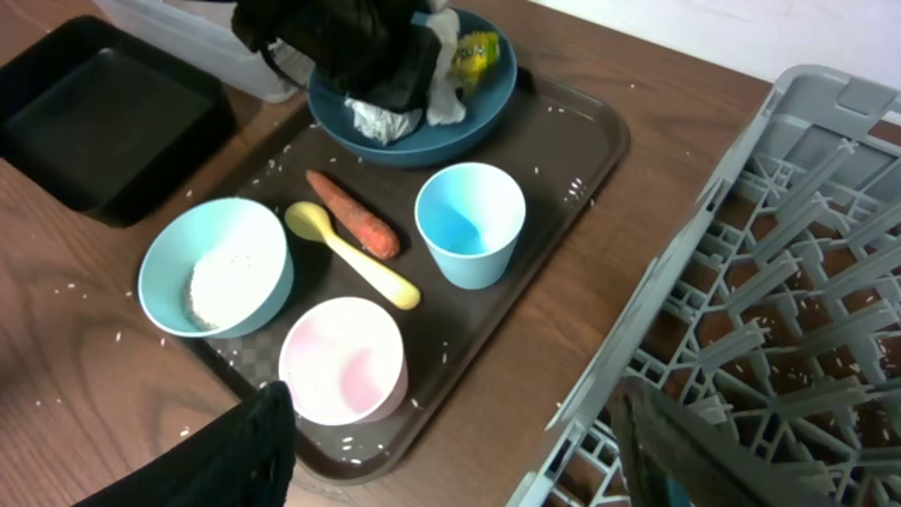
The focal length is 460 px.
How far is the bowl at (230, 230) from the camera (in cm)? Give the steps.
Real size ≈ 12.4 cm
Edges: (141, 268), (292, 268)
Apparent size = 292 - 141 = 151 px
Depth = focal length × real size / apparent size = 460 × 12.4 / 151 = 37.8 cm
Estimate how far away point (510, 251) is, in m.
0.318
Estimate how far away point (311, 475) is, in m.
0.317
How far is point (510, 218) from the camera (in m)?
0.328
